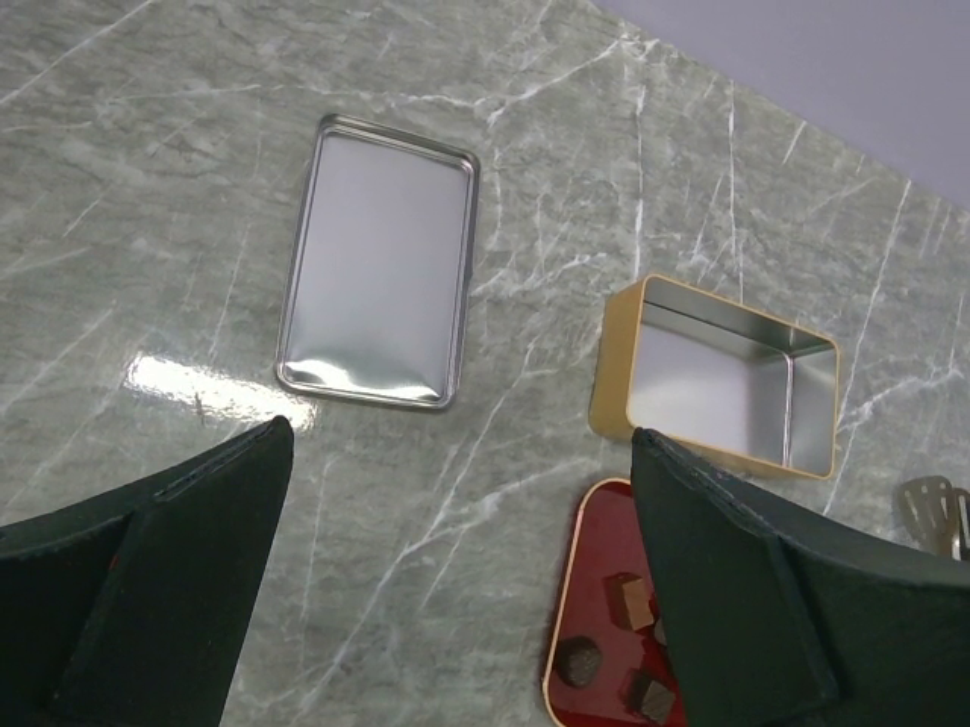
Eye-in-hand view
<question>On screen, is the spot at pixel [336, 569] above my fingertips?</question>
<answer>No.</answer>
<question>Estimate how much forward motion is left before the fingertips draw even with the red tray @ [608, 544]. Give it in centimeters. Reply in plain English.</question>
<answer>The fingertips would draw level with the red tray @ [608, 544] after a forward move of 9.4 cm.</answer>
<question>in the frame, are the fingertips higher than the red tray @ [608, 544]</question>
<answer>Yes.</answer>
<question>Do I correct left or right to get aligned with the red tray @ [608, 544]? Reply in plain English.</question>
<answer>With the gripper as reference, the red tray @ [608, 544] sits to the right.</answer>
